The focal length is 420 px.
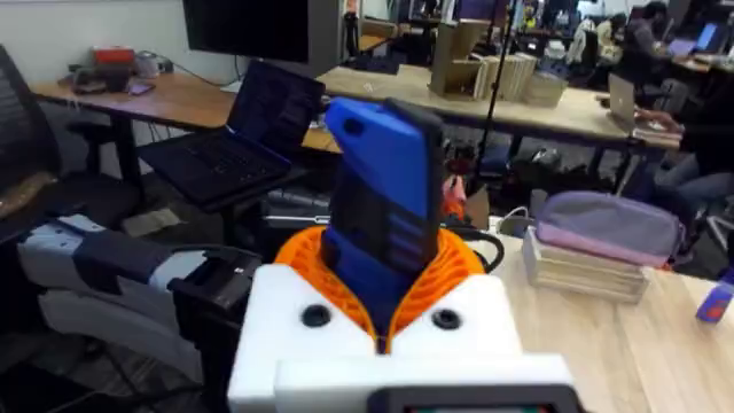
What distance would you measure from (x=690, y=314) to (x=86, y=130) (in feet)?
5.816

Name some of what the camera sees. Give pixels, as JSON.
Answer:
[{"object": "screwdriver", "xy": [384, 196]}]

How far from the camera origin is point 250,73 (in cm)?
102.6

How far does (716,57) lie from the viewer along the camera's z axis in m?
4.237

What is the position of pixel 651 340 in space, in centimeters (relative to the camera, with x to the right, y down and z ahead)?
(42.2, 21.1, 63.1)

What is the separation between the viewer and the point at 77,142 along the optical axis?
67.66 inches

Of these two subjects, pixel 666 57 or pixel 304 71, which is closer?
pixel 304 71

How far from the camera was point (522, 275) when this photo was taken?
0.736 metres

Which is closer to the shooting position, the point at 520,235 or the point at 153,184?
the point at 520,235

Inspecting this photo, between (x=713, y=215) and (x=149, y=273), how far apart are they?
271.6cm

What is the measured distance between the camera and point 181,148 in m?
0.955

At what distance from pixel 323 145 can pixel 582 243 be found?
79.7 centimetres

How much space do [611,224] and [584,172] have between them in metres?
1.937

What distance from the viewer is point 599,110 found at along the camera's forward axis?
2151 mm

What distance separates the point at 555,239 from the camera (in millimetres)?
722

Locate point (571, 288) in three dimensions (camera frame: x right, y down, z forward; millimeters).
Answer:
(343, 151, 721)

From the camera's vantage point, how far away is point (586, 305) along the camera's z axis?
683 mm

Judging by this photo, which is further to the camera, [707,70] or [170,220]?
[707,70]
